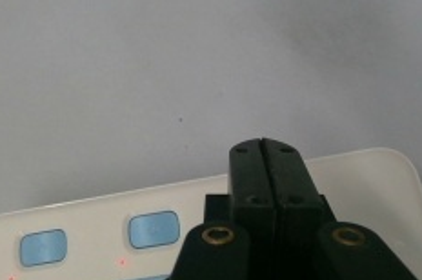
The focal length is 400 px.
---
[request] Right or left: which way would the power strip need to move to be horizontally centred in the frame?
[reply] right
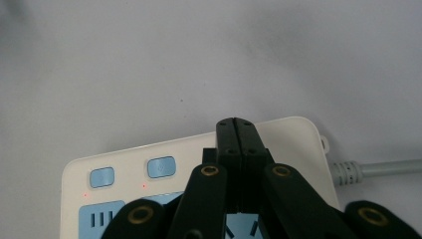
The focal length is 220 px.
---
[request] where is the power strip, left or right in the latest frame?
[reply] left
